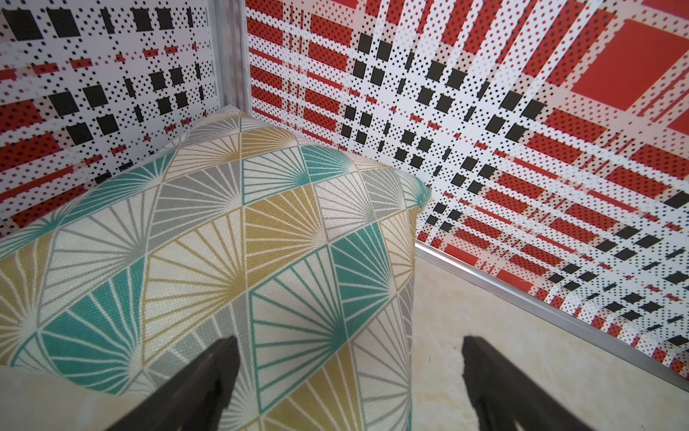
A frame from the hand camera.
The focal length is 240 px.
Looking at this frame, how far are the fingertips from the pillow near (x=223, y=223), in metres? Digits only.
0.155

